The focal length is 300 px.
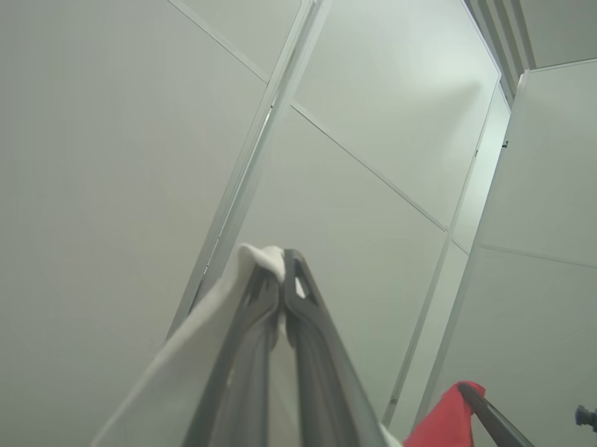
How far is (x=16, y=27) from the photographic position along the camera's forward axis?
0.418 m

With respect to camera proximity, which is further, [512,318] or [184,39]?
[512,318]

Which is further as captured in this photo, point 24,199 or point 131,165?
point 131,165

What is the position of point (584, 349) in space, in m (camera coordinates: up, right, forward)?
(-0.371, 0.841, 0.872)

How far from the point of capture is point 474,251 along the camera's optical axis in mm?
1176

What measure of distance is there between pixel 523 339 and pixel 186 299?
3.418 feet

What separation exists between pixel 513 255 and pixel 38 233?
1342 mm

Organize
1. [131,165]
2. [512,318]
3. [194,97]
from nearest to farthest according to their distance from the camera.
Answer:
[131,165]
[194,97]
[512,318]

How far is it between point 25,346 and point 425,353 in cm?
123.5

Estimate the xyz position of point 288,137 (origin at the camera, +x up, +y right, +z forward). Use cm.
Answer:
(21.5, -2.5, 77.4)

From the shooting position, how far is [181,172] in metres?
0.620

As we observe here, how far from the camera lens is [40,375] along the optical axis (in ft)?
1.598

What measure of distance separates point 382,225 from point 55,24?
95.1 cm

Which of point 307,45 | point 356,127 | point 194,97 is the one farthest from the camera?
point 356,127

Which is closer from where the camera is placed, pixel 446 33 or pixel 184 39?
pixel 184 39

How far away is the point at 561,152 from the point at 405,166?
0.596 meters

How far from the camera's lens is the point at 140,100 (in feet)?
1.795

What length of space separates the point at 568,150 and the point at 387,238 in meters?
0.735

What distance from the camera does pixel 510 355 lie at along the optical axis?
38.28 inches

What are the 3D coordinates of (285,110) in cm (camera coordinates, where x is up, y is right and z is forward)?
(27.6, -3.3, 75.4)

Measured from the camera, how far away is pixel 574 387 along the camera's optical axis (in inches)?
33.39

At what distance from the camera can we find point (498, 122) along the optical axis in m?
1.452

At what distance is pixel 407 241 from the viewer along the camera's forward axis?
114.9 cm
